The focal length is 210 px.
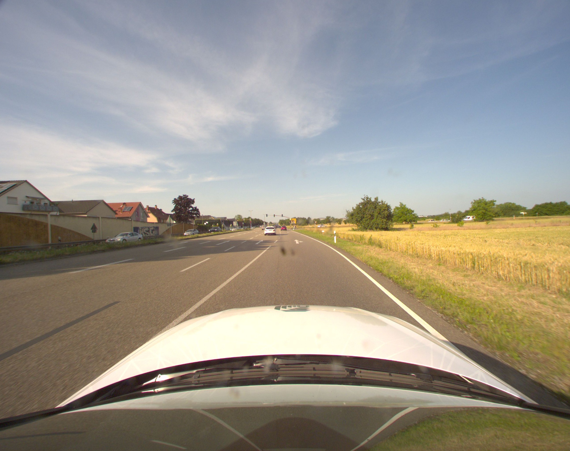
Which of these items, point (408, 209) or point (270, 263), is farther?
point (408, 209)

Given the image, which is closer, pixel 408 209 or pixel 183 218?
pixel 183 218

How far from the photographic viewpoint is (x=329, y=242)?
18.0 m

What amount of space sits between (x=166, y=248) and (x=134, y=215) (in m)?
64.2

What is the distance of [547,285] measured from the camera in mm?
5084

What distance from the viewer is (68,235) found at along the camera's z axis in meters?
23.2

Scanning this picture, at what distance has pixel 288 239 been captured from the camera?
76.8 ft

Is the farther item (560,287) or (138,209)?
(138,209)

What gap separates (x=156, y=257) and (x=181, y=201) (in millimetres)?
58683

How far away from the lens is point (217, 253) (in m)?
11.8

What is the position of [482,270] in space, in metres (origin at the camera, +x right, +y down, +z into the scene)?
(6.15, 1.45, 6.79)

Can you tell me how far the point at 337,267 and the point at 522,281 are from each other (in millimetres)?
4950

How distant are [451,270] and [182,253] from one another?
1249cm

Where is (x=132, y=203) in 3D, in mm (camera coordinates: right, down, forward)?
(-49148, -6564, 67076)

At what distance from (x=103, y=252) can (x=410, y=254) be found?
689 inches

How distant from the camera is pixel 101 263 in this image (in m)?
9.03

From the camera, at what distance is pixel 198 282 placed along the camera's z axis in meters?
5.74

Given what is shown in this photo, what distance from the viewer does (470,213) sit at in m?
77.5

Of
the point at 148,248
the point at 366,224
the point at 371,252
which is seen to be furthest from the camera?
the point at 366,224

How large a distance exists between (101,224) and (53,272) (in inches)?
1028

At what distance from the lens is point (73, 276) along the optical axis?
665cm

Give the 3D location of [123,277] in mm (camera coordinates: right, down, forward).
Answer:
(-5042, 1597, 6485)

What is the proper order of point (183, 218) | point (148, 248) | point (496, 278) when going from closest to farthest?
point (496, 278), point (148, 248), point (183, 218)
